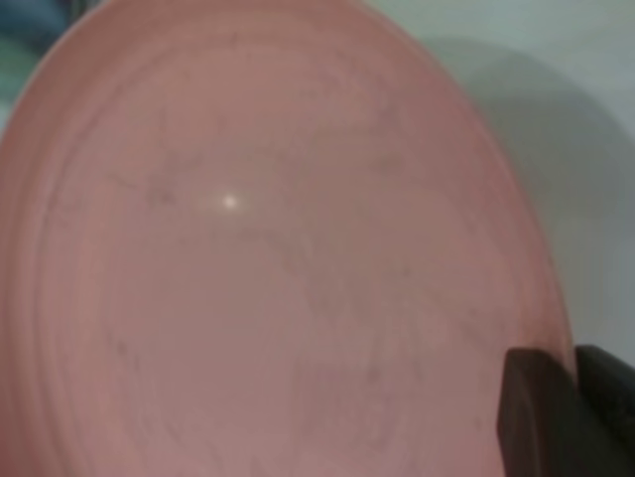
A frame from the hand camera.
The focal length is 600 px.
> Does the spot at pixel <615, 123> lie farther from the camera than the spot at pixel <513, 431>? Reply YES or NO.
YES.
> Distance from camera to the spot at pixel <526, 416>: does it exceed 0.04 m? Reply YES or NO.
YES.
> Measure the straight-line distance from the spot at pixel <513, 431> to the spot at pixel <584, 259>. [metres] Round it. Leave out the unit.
0.10
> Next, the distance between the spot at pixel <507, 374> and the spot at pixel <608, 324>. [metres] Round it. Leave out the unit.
0.08
